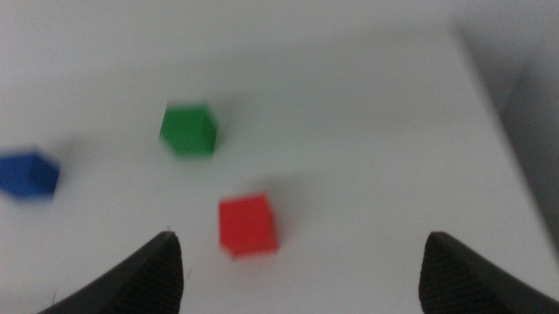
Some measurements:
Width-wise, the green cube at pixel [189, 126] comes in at 67 mm.
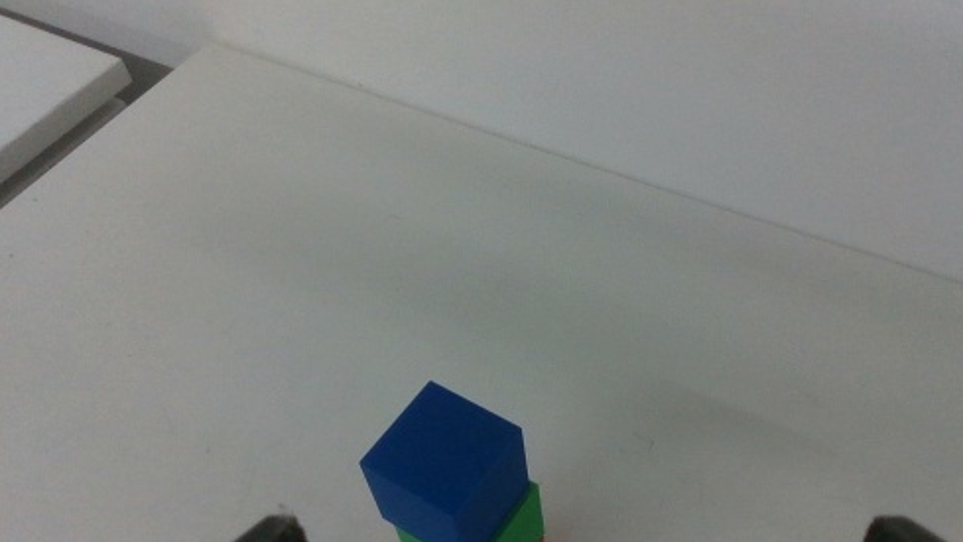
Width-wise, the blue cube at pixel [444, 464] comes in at 67 mm.
